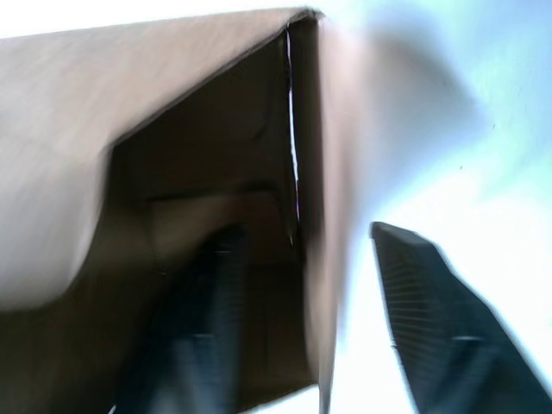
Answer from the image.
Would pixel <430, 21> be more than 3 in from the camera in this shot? Yes.
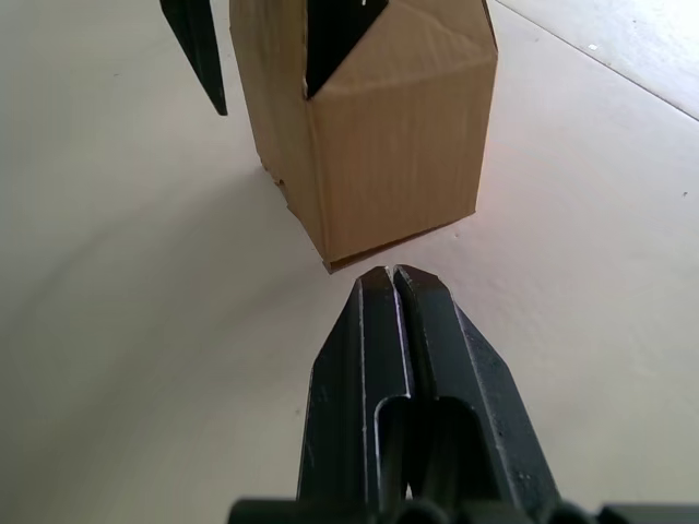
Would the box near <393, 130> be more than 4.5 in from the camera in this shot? Yes.
